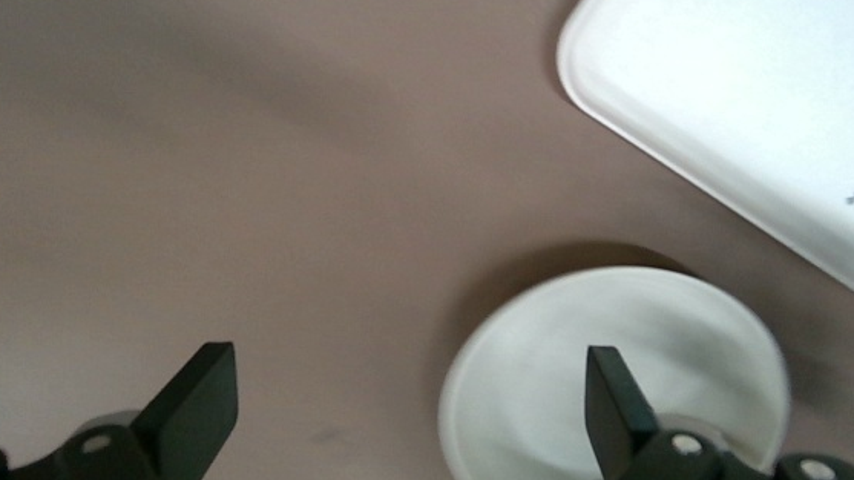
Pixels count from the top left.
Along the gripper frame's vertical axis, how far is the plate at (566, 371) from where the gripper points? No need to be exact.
0.09 m down
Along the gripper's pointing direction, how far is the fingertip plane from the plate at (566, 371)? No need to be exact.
0.20 m
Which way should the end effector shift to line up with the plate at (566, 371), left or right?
Right
